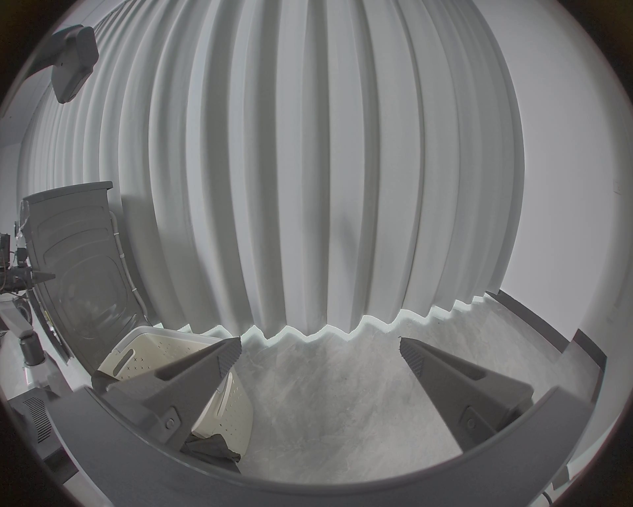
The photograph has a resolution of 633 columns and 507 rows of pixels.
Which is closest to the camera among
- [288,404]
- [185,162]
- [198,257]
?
[288,404]

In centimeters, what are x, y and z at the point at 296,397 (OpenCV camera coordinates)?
(-7.5, 54.2, 52.2)

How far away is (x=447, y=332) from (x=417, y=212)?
2.272 feet

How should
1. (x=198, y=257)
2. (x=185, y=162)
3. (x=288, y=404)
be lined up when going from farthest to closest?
(x=198, y=257), (x=185, y=162), (x=288, y=404)

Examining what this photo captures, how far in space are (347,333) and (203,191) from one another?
89.0 cm

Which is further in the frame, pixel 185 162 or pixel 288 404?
pixel 185 162

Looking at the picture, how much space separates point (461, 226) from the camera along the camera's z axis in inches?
28.19

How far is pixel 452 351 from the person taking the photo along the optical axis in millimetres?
637

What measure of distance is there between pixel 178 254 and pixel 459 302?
1.639 meters

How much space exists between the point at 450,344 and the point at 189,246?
1.356m

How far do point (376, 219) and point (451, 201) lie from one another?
0.372 meters

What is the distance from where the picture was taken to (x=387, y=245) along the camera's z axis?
0.739 meters

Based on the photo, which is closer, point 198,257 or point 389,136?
point 389,136

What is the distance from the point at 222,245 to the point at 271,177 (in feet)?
1.085

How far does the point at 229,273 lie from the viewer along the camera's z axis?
2.259ft

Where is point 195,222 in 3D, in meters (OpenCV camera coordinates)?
(-0.516, -0.129, 0.638)

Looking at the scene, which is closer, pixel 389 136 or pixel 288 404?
pixel 288 404

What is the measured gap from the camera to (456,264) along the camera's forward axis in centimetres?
78.4

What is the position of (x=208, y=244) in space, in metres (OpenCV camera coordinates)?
(-0.433, -0.034, 0.616)

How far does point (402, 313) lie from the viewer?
93.0 cm

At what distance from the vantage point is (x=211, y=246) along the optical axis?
617 millimetres

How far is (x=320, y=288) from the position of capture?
75.8 centimetres

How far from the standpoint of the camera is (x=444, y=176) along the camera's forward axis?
0.623 metres
